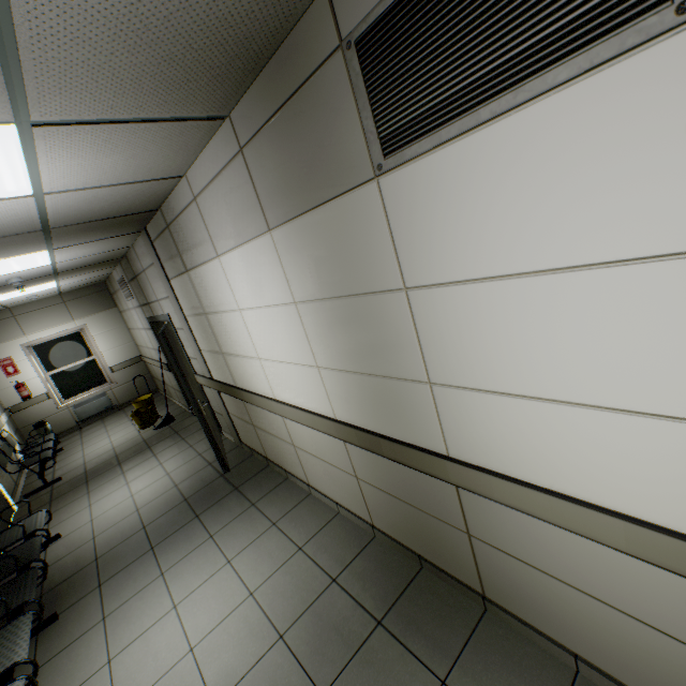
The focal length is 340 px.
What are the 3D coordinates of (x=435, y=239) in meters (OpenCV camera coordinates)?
(0.38, -0.42, 1.39)

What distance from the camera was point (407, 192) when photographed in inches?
54.9

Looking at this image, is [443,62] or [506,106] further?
[443,62]

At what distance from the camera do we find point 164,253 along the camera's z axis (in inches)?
165

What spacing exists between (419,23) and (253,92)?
42.2 inches

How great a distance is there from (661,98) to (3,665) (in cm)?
436

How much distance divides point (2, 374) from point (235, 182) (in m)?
9.26

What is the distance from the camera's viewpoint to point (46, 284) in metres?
6.23

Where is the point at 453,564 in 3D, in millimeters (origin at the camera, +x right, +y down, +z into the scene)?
(732, 1460, 2262)

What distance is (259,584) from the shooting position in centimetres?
284

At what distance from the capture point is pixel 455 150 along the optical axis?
1193 millimetres

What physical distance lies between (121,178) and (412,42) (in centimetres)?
226

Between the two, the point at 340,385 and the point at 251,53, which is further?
the point at 340,385

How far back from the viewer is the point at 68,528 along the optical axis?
4539 millimetres

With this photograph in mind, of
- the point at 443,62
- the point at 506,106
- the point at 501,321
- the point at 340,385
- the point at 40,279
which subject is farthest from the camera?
the point at 40,279

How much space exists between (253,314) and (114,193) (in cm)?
142

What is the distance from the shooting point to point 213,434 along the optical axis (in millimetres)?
4512

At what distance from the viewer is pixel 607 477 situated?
127 cm

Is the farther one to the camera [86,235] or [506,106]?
[86,235]

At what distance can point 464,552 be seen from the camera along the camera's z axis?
2.12 m

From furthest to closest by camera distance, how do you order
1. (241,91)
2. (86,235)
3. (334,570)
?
1. (86,235)
2. (334,570)
3. (241,91)

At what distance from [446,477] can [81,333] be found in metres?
10.3

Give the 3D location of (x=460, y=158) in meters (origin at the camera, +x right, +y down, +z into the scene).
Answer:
(0.41, -0.64, 1.19)
